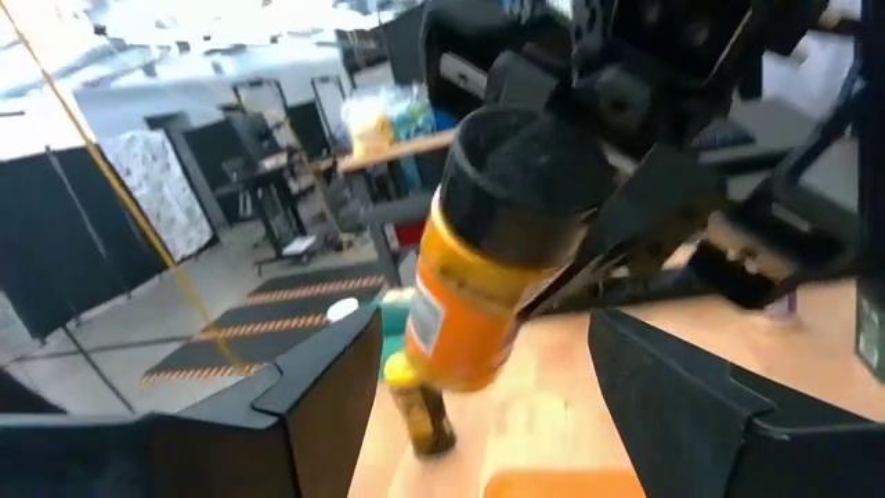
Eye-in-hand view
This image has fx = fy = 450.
Operator: how far r the fingers from the jar at (491, 263)
I need it in cm. Round it.
Robot: Approx. 2 centimetres.
